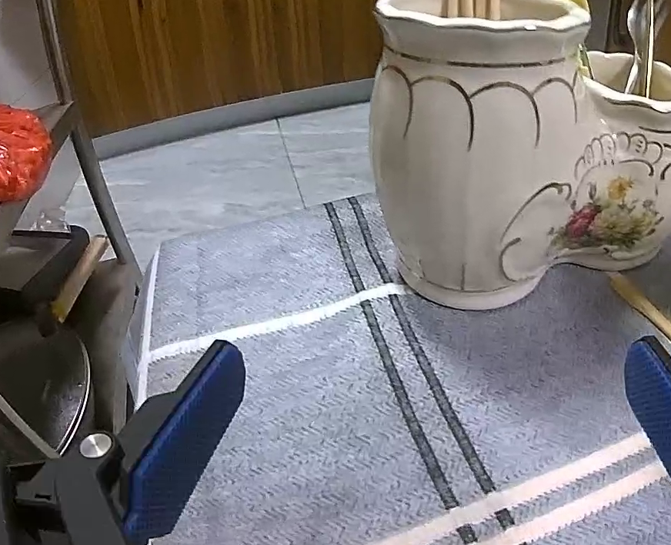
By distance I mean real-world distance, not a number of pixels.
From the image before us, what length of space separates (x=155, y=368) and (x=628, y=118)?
24.3 centimetres

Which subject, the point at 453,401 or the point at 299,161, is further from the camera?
the point at 299,161

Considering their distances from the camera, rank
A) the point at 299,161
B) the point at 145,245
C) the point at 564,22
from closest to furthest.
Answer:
the point at 564,22
the point at 145,245
the point at 299,161

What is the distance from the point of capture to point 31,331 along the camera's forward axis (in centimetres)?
62.4

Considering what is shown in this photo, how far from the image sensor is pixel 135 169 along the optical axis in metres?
1.49

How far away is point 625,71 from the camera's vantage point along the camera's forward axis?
0.681 feet

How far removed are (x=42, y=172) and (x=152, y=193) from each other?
86.1 centimetres

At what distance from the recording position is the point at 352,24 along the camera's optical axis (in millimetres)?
1471

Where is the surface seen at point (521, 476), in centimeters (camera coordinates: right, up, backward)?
(6.4, -7.7, -15.2)

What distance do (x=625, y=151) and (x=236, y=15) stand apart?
1494mm

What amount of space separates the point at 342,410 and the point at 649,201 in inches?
6.51

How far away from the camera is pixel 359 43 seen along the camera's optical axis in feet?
4.99

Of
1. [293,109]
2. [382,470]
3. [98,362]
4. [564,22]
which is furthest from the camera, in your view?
[293,109]

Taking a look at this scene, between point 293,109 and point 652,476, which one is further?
point 293,109

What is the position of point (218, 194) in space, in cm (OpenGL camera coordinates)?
(-33.9, 21.4, -131.1)

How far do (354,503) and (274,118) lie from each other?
1632 millimetres

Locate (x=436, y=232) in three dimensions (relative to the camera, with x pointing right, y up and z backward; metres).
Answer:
(0.040, 0.016, -0.185)

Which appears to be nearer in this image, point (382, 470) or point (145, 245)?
point (382, 470)

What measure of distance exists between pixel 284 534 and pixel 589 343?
0.500 ft

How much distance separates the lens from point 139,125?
152.9cm

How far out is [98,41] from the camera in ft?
4.26

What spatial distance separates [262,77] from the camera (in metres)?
1.53

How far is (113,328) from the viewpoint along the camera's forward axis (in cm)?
79.4
